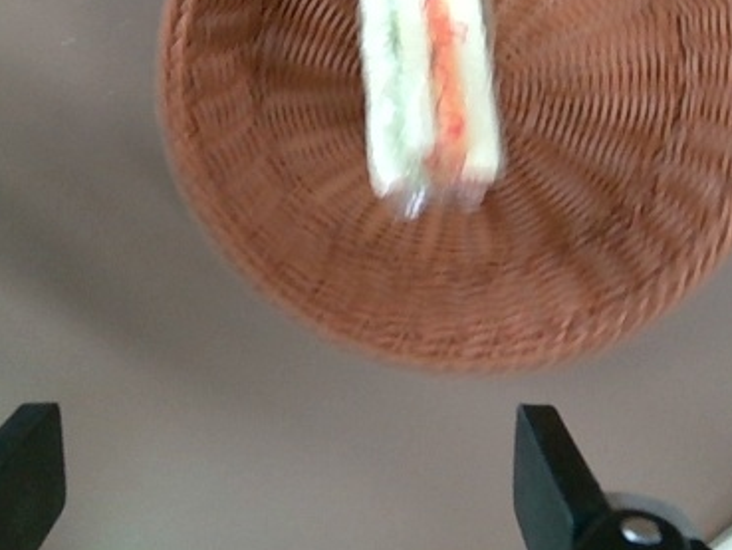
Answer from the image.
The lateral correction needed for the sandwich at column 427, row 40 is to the right.
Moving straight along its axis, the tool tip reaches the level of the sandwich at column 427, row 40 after 6.6 inches.
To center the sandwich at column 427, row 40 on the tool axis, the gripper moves 1.7 inches to the right and 3.1 inches up.
